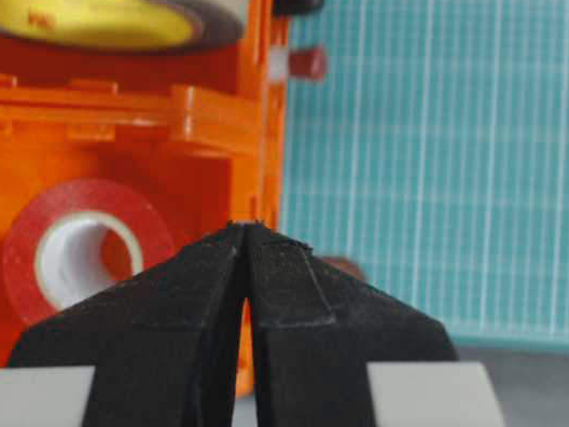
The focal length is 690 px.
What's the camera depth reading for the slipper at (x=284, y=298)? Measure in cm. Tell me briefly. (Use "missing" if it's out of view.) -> missing
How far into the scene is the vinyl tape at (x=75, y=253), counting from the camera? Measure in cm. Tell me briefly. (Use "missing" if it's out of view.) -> That's 13.7 cm.
